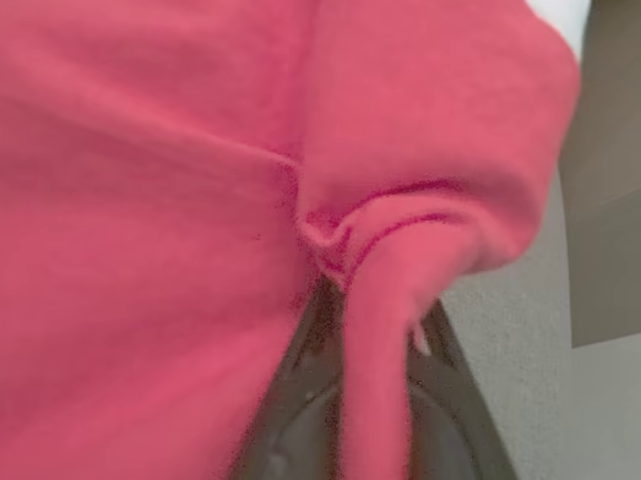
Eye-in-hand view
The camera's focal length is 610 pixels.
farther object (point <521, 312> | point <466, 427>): Point <521, 312>.
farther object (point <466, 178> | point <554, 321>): Point <554, 321>.
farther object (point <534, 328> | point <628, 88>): Point <628, 88>.
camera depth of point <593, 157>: 44 cm.
